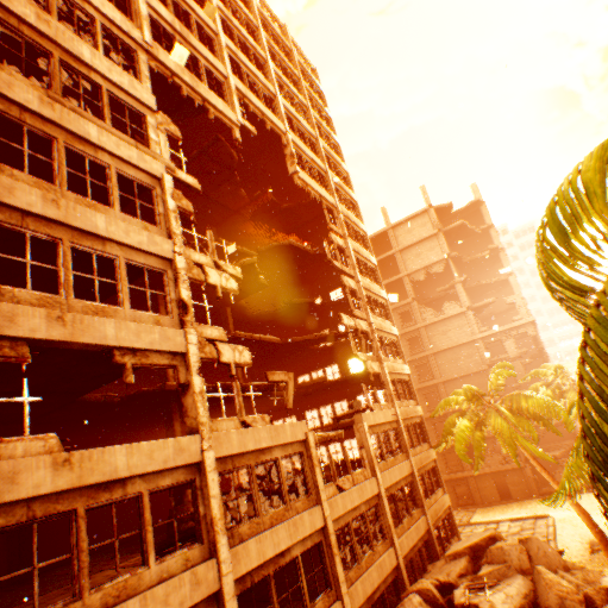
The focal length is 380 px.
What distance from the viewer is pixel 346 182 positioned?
3291 centimetres

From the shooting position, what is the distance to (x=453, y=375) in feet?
124

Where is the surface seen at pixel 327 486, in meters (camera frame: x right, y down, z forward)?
(0.94, 7.03, 14.15)

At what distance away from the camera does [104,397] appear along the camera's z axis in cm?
1530

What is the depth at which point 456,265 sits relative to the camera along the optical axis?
4374 cm

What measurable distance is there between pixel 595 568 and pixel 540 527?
6884mm

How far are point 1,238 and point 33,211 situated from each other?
1.79m

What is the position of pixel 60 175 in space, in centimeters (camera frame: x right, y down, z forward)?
(-607, -317, 1013)

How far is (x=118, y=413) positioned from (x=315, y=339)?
11699 millimetres

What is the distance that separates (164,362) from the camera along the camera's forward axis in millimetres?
10368

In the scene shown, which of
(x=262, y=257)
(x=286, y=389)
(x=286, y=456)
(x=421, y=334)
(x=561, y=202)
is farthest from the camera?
(x=421, y=334)

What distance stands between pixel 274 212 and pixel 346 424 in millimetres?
15277

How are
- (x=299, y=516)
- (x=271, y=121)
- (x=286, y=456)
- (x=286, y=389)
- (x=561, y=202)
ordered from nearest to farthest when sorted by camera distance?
(x=561, y=202)
(x=299, y=516)
(x=286, y=456)
(x=286, y=389)
(x=271, y=121)

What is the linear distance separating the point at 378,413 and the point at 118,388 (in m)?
16.7

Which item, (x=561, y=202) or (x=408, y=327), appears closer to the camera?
(x=561, y=202)

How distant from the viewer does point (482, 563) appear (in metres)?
15.7

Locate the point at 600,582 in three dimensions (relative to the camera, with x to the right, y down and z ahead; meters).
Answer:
(11.73, 11.01, 13.70)

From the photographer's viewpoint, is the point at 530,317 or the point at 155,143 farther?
the point at 530,317

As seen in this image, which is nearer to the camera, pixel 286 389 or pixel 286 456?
pixel 286 456

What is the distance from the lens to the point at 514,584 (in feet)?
44.4

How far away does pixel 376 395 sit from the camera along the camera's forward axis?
69.7 feet

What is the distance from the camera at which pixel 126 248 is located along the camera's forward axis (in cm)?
1088

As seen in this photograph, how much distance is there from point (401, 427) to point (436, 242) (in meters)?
26.0
